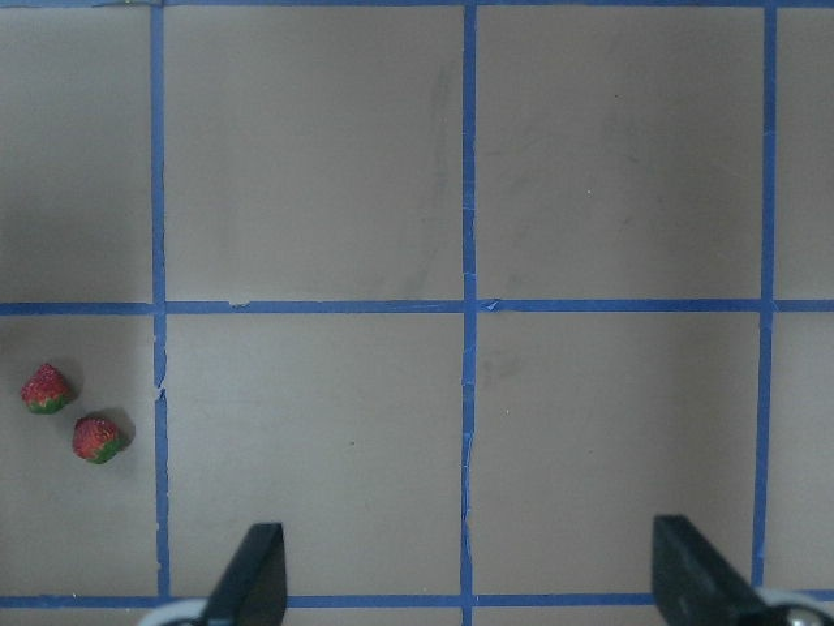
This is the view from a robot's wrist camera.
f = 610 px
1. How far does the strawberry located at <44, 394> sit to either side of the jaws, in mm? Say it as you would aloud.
left two hundred ninety-three millimetres
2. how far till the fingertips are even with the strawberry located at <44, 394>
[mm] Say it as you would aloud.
two hundred eighty-three millimetres
